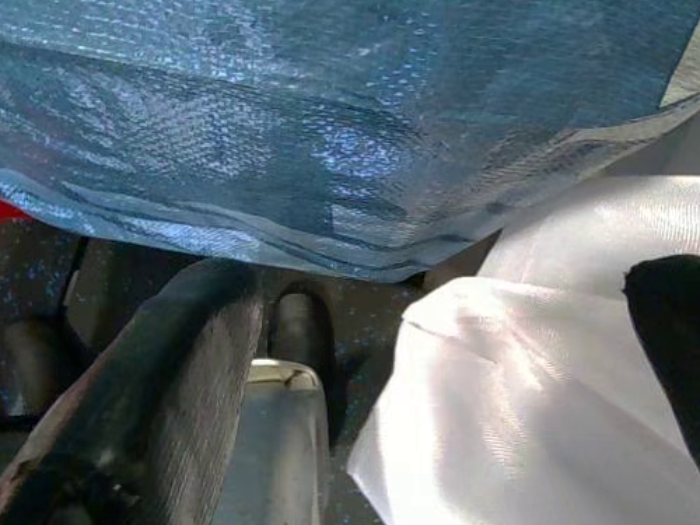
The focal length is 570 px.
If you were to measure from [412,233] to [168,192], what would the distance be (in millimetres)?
102

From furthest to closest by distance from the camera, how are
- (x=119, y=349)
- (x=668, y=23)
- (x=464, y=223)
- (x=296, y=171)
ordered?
1. (x=464, y=223)
2. (x=296, y=171)
3. (x=668, y=23)
4. (x=119, y=349)

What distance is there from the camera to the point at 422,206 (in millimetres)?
206

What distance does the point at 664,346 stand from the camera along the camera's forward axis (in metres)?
0.091

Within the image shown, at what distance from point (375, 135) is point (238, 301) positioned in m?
0.079

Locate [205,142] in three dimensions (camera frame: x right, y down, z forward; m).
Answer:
(-0.044, -0.037, 0.173)

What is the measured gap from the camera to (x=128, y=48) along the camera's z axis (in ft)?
0.421

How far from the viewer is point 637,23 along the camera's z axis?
111 mm

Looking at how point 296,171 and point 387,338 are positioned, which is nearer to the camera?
point 296,171

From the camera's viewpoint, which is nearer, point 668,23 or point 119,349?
point 119,349

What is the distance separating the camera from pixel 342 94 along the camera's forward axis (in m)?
0.135

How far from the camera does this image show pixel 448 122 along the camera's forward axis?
14.2cm

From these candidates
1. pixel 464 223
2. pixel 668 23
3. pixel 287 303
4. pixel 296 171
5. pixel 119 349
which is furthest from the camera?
pixel 287 303

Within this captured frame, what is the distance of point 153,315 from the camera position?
2.92 inches

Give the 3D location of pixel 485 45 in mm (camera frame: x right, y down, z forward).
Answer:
(28, -45, 116)

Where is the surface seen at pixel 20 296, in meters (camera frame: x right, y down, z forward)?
(-0.371, 0.037, 0.650)

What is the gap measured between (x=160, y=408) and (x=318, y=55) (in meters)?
0.088

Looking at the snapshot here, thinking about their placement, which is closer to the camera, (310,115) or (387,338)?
(310,115)

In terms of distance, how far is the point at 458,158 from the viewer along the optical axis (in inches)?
6.41

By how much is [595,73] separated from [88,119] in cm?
14.2

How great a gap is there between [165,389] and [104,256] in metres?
0.632

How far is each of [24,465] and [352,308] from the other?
0.586 meters

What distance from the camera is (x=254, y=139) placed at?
16.4 centimetres
